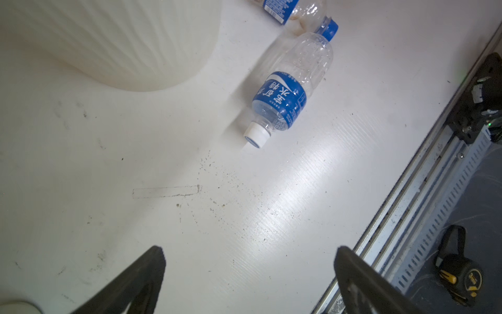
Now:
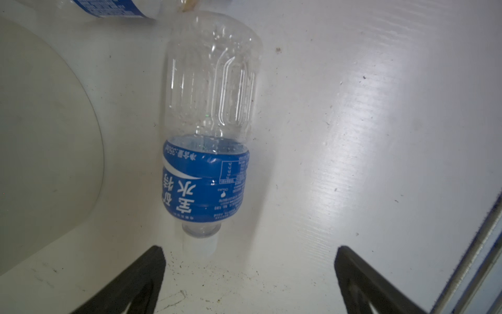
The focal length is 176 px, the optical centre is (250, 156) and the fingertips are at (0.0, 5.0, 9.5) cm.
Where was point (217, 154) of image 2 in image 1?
[301, 88]
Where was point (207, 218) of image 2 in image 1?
[283, 114]
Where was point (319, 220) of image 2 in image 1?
[310, 174]
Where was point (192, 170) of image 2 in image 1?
[290, 86]
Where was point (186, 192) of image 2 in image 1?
[283, 93]
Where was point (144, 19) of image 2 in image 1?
[279, 22]
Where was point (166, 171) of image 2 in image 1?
[275, 80]
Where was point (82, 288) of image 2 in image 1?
[101, 141]
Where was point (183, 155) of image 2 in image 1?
[290, 77]
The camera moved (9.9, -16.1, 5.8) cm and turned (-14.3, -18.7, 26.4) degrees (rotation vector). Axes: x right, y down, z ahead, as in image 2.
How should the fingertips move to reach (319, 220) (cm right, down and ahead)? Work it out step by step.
Same point in image 1: (310, 174)
Lens distortion: small
With the camera's turn undone = (310, 174) rotated by (14.3, 18.7, -26.4) degrees = (377, 80)
Disparity in y = 80 - 220 = -140 px
Pixels from centre = 80 - 156 = -76 px
Depth = (focal length · move down - pixels from centre · move ahead) / disparity = (176 · (-16.1) - (-76) · 5.8) / (-140) = (-2833.6 - (-440.8)) / (-140) = -2392.8 / (-140) = 17.1 cm
Right of the camera ≈ 6.8 cm
Down from the camera ≈ 5.9 cm
Offset = (right, down, depth) - fingertips = (6.8, 5.9, 17.1) - (0.0, 5.0, 9.5) = (6.8, 0.9, 7.6) cm
Would closing now pinch that exact spot? no
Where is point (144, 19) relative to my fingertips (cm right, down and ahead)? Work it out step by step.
Same point in image 1: (279, 22)
Lens distortion: small
With the camera's turn undone = (279, 22) rotated by (14.3, 18.7, -26.4) degrees = (257, -91)
Disparity in x = 257 - 144 = 113 px
Pixels from centre = 257 - 250 = 7 px
Depth = (focal length · move right - pixels from centre · move ahead) / disparity = (176 · 9.9 - 7 · 5.8) / 113 = (1742.4 - 40.6) / 113 = 1701.8 / 113 = 15.1 cm
Right of the camera ≈ -9.2 cm
Down from the camera ≈ -11.1 cm
Offset = (right, down, depth) - fingertips = (-9.2, -11.1, 15.1) - (0.0, 5.0, 9.5) = (-9.2, -16.1, 5.6) cm
Would closing now pinch that exact spot? no
